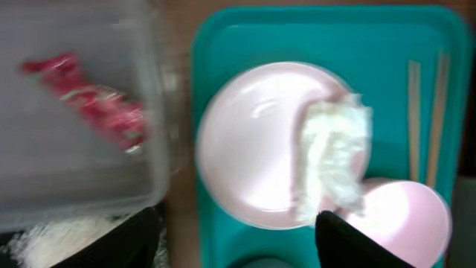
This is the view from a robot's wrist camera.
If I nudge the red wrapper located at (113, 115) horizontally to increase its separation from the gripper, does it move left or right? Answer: left
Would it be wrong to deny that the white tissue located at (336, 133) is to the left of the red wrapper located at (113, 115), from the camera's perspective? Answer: no
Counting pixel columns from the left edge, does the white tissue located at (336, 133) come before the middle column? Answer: no
